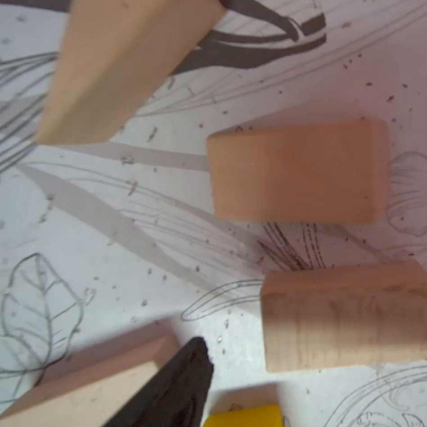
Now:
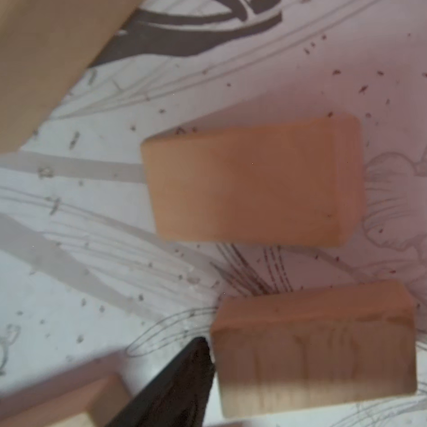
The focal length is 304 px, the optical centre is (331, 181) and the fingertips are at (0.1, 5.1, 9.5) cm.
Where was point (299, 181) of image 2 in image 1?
[341, 170]
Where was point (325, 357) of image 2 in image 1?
[355, 321]
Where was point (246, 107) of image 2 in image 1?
[293, 111]
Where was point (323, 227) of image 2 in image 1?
[361, 206]
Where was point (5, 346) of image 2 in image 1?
[81, 307]
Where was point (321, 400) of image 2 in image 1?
[349, 359]
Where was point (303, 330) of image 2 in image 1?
[337, 297]
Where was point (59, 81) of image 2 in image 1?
[149, 86]
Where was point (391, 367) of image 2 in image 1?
[410, 333]
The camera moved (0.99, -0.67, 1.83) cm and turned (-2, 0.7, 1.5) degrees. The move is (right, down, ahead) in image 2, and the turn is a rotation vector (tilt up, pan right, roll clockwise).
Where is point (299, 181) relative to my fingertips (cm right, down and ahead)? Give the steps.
In image 1: (341, 170)
Lens distortion: small
Without the rotation = (341, 170) rotated by (2, -0.7, -1.5) degrees = (337, 159)
Shift in x = 337 − 299 = 38 px
Pixels from centre = 337 − 331 = 6 px
Depth = (focal length × move right − pixels from centre × move ahead) / shift = (304 × 0.99 − 6 × 1.83) / 38 = (300.96 − 10.98) / 38 = 289.98 / 38 = 7.6 cm
Right of the camera = (x − centre x) × depth / focal length = (299 − 331) × 7.6 / 304 = -0.8 cm
Down from the camera = (y − centre y) × depth / focal length = (181 − 181) × 7.6 / 304 = 0.0 cm
From the fingertips = (right, down, depth) − fingertips = (-0.8, 0.0, 7.6) − (0.1, 5.1, 9.5) = (-0.9, -5.1, -1.9) cm
Would the fingertips close on that exact spot? no
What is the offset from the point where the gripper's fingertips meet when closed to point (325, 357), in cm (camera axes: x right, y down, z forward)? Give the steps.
In image 1: (355, 321)
Lens distortion: small
Without the rotation = (355, 321) rotated by (2, -0.7, -1.5) degrees = (354, 308)
Shift in y = 308 − 357 = -49 px
Pixels from centre = 308 − 181 = 127 px
Depth = (focal length × move down − pixels from centre × move ahead) / shift = (304 × (-0.67) − 127 × 1.83) / (-49) = (-203.68 − 232.41) / (-49) = -436.09 / (-49) = 8.9 cm
Right of the camera ≈ -0.2 cm
Down from the camera ≈ 4.8 cm
From the fingertips = (right, down, depth) − fingertips = (-0.2, 4.8, 8.9) − (0.1, 5.1, 9.5) = (-0.3, -0.3, -0.6) cm
Would the fingertips close on that exact spot? yes
